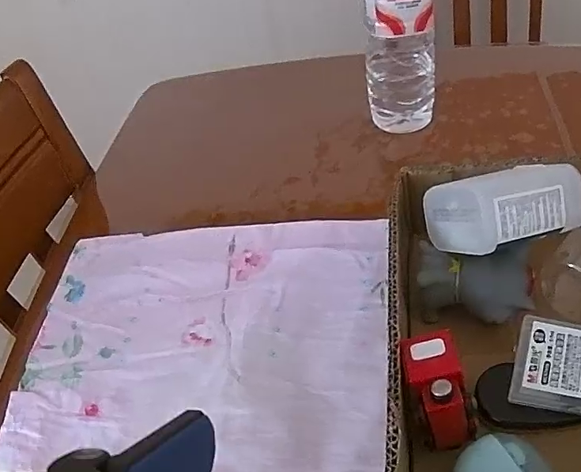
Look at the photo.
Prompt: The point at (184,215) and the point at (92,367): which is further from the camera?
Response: The point at (184,215).

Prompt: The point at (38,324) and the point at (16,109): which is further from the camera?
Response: The point at (16,109).

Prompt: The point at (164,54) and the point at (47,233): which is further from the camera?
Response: The point at (164,54).

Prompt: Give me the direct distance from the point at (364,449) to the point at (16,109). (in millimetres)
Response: ~478 mm.

